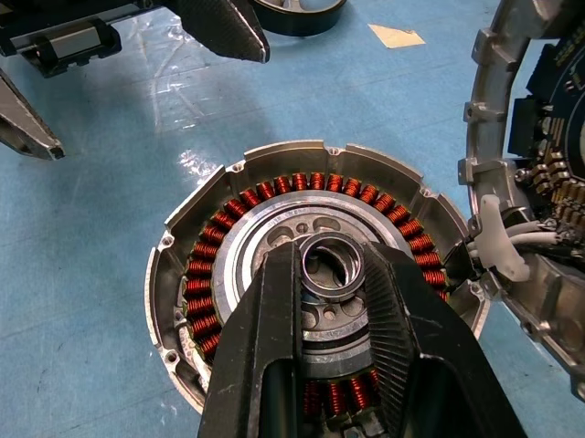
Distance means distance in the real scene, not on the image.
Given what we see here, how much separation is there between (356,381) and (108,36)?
0.534 ft

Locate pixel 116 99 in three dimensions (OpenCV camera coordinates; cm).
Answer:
(-9.3, -6.6, 19.3)

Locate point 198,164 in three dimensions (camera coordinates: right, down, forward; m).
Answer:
(-0.042, -0.026, 0.168)

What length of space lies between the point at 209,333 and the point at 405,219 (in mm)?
70

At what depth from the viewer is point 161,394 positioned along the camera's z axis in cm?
11.6

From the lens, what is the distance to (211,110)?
0.189 meters

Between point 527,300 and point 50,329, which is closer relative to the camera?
point 527,300

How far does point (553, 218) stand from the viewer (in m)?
0.080

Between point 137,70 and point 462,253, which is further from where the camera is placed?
point 137,70

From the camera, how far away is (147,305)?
9.4 centimetres

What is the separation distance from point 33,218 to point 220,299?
0.346ft

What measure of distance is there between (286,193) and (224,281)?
0.036 meters

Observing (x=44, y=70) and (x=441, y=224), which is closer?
(x=441, y=224)

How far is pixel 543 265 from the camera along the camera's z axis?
8.0 cm

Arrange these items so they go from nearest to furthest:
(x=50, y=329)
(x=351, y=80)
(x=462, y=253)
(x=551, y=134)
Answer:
(x=551, y=134), (x=462, y=253), (x=50, y=329), (x=351, y=80)

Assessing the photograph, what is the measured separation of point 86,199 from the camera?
0.515 ft

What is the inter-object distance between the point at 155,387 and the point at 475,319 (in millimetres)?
99

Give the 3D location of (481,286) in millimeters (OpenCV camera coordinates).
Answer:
(53, 18, 99)

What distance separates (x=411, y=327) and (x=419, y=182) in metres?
0.066

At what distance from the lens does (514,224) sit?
8.9 centimetres

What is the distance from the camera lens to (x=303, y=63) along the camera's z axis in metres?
0.213

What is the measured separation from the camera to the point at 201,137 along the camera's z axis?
17.8cm

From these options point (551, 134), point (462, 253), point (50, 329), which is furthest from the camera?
point (50, 329)
